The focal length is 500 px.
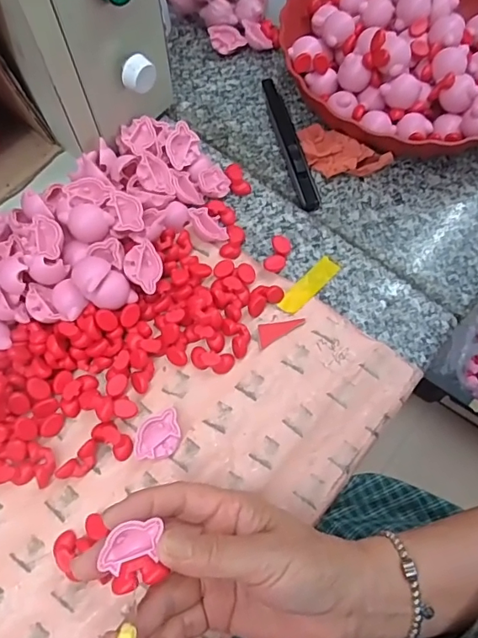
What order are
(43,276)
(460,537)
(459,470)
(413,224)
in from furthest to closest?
(459,470), (413,224), (43,276), (460,537)

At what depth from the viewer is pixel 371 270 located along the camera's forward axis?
0.403m

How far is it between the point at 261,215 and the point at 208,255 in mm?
62

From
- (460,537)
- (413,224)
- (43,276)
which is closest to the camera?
(460,537)

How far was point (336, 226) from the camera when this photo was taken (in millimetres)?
427

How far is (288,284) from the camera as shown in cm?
39.5

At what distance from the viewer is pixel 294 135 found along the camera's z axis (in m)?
0.457

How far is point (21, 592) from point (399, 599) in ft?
0.753

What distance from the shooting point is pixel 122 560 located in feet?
0.876

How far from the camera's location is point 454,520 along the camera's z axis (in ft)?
1.016

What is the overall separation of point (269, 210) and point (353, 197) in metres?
0.078

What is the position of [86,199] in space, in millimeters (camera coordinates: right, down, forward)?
(-117, -91, 378)

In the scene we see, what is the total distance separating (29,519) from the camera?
1.070ft

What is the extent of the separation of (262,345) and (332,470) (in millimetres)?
100

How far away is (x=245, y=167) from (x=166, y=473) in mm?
277

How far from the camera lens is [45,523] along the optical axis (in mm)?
325

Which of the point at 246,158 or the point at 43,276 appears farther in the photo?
the point at 246,158

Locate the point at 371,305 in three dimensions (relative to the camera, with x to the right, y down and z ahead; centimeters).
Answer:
(10.5, -1.0, 39.1)

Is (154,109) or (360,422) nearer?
(360,422)

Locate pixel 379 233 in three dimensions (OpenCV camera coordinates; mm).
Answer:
(121, -73, 425)

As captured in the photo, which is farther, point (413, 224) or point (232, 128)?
point (232, 128)

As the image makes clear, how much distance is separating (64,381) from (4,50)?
0.233 meters

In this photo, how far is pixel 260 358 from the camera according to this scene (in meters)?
0.367
